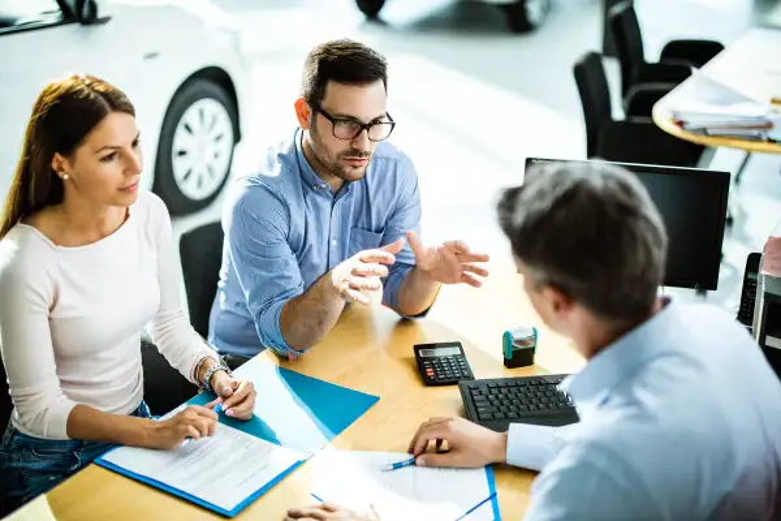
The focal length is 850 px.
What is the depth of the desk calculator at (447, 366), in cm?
202.7
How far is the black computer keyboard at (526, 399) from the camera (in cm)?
188.8
